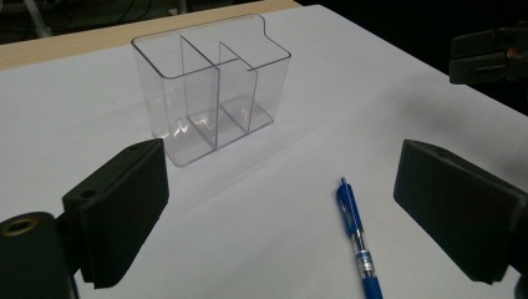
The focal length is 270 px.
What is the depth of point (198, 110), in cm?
22.2
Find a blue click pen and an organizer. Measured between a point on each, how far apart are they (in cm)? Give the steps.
Blue click pen: at (345, 196), depth ~ 25.3 cm
Organizer: at (201, 115), depth ~ 22.8 cm
Gap across the image ~ 14.9 cm
Depth gap = 25.3 - 22.8 = 2.5 cm
Distance = sqrt(gap across the image**2 + depth gap**2) = sqrt(14.9**2 + 2.5**2) = 15.1 cm
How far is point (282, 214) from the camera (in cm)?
24.2
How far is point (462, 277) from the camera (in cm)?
23.0
